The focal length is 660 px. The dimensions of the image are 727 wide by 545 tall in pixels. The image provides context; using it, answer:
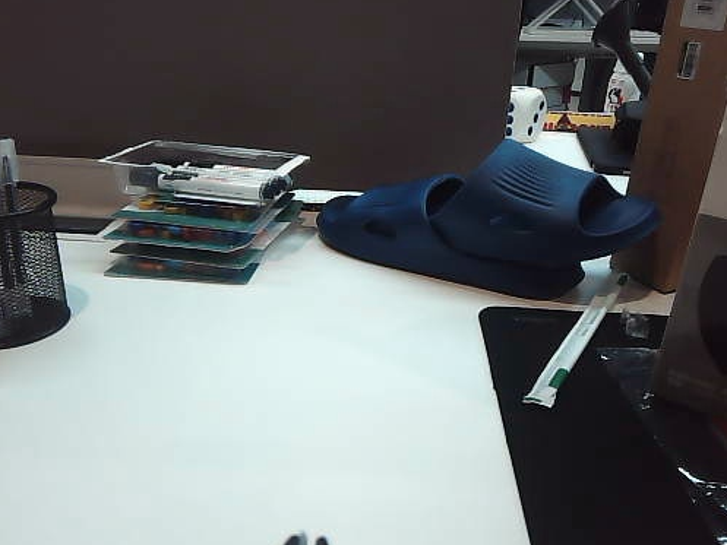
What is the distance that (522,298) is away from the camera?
576 millimetres

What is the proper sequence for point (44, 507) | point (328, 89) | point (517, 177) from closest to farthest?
1. point (44, 507)
2. point (517, 177)
3. point (328, 89)

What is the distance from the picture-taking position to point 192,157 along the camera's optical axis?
0.68 metres

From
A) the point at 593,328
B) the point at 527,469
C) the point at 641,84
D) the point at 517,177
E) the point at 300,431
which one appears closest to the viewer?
the point at 527,469

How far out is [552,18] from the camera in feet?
14.07

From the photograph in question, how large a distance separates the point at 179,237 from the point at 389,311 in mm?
206

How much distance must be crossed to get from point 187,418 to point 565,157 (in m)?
0.83

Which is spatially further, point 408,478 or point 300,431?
point 300,431

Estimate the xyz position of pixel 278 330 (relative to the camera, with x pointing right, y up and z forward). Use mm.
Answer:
(-65, -45, 511)

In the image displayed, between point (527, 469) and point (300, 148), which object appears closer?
point (527, 469)

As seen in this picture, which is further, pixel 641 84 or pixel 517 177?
pixel 641 84

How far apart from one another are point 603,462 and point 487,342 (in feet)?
0.48

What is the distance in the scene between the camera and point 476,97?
0.73m

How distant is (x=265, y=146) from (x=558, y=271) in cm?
37.4

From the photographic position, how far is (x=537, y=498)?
1.128 ft

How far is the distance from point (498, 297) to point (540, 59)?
426.5 centimetres

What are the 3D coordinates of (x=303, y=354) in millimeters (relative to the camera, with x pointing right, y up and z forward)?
(-43, -59, 479)

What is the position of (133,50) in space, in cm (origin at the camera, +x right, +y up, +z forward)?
(-25.0, 24.2, 73.9)

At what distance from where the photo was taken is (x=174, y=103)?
2.490ft

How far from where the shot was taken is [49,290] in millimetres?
498

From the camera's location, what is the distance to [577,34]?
4.22 m

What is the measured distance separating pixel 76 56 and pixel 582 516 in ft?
2.28

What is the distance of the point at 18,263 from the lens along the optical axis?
465 mm
